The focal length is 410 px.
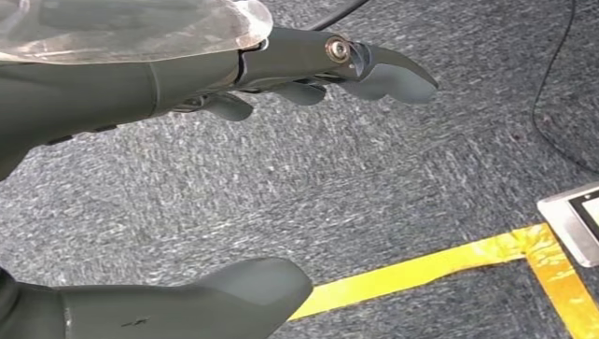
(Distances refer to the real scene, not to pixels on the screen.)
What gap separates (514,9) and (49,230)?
0.888 m

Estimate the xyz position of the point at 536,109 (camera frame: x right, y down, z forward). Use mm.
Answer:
(347, -87, 584)

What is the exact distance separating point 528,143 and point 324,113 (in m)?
0.308

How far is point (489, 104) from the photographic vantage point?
0.601m

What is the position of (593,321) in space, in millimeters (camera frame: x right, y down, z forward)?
(387, 200, 508)

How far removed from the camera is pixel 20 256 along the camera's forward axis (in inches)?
29.97

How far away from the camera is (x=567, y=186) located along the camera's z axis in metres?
0.549

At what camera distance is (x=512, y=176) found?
0.569m

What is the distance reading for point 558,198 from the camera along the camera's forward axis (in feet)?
1.794

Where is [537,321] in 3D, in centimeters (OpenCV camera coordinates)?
(32.6, 20.7, 53.0)

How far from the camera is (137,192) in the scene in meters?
0.724

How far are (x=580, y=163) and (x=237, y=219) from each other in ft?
1.686

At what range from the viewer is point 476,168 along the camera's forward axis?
0.583 m

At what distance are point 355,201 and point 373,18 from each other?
0.311 meters

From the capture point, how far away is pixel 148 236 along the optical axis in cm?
69.6

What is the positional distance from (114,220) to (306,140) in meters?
0.374

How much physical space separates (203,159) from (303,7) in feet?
1.043

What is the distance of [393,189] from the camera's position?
607 millimetres
